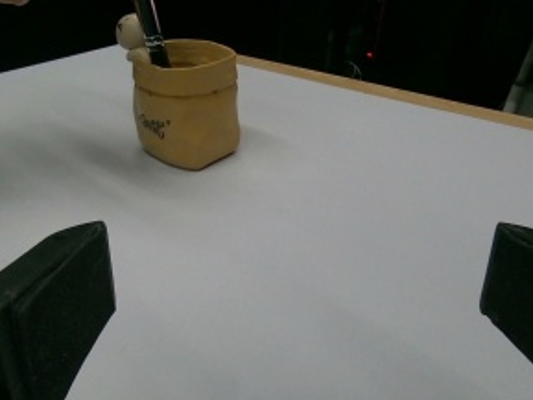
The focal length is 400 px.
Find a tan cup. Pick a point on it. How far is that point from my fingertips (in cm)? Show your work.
Where the fingertips would meet: pixel (292, 244), depth ≈ 11.2 cm
Tan cup: pixel (187, 93), depth ≈ 26.8 cm
Forward = object depth - fingertip depth = 26.8 - 11.2 = 15.6 cm
Right of the fingertips ≈ -5.8 cm
Down from the fingertips ≈ -9.2 cm
Straight-line distance = √(forward² + right² + down²) = √(15.6² + (-5.8)² + (-9.2)²) = 19.0 cm
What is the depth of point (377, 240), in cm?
23.6
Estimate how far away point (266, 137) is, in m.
0.349
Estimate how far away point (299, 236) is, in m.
0.239
